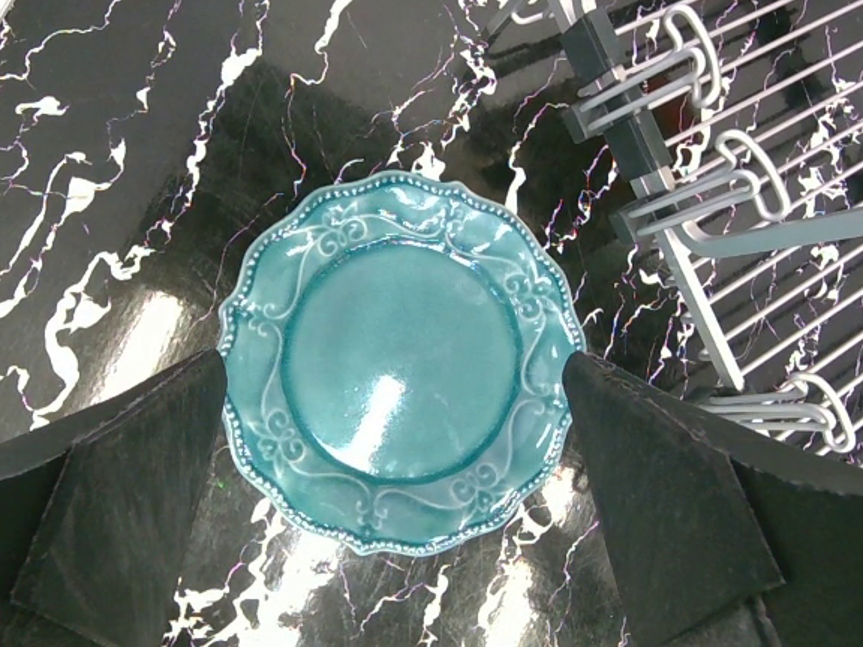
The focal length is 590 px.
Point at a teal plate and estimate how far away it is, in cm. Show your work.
Location: (402, 331)
Edges: (362, 552), (428, 180)
Size in pixels = sqrt((428 - 362)^2 + (552 - 180)^2) = 378 px
True size ≈ 20.2 cm
Depth = focal length * true size / size in pixels = 590 * 20.2 / 378 = 31.5 cm
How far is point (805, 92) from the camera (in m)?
0.422
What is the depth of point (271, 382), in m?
0.307
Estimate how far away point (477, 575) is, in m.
0.342
